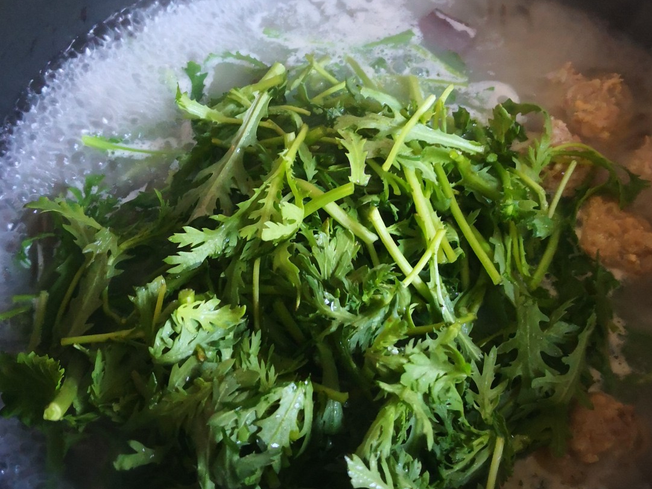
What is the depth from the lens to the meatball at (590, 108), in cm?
39.7
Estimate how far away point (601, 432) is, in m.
0.326
